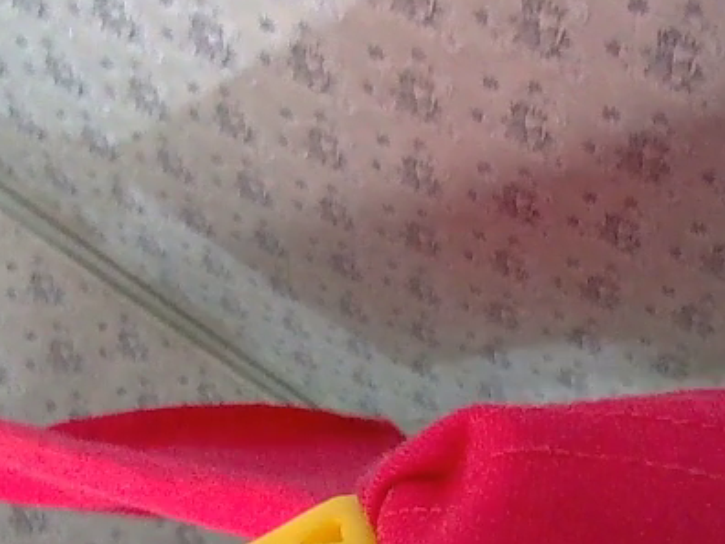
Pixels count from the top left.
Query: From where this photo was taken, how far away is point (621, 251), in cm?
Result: around 59.8 cm
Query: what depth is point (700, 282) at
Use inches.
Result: around 23.4 in
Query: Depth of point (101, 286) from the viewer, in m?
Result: around 0.927 m
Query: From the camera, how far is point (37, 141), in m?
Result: around 0.772 m
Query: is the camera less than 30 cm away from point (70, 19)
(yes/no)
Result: no
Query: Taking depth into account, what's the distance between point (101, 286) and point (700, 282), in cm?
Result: around 70.4 cm
